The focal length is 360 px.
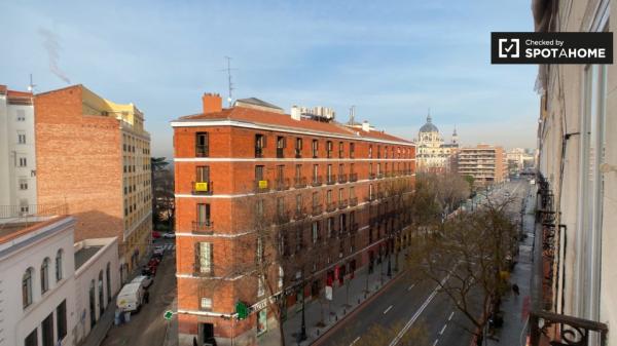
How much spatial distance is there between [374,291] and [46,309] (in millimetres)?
24700

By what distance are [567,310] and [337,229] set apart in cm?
2759

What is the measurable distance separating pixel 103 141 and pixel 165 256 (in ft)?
61.9

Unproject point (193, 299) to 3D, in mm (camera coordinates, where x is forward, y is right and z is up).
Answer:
(24000, -7572, -8353)

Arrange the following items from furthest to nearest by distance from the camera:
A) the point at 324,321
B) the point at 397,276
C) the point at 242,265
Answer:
the point at 397,276
the point at 324,321
the point at 242,265

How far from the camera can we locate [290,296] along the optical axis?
2895 cm

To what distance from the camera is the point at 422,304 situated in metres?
30.2

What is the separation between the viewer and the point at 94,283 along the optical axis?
93.7ft

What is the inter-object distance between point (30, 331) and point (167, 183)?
62.0 metres

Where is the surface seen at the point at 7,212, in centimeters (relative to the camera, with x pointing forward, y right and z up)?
(3544, -2933, -381)

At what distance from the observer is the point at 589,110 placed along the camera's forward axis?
5785 millimetres

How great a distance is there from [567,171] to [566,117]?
4.12ft

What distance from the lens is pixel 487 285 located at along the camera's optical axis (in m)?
20.7

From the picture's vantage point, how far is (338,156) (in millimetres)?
35531

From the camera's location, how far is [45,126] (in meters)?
34.4

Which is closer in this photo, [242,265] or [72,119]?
[242,265]

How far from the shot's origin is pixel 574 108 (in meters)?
6.69

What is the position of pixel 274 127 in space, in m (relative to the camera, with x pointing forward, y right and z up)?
(26.41, -2.50, 3.29)

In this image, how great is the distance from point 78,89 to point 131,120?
51.4 ft

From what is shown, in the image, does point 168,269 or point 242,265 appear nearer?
point 242,265

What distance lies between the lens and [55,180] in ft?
115

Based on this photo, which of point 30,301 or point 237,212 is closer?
point 30,301

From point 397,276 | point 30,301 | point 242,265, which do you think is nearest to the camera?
point 30,301
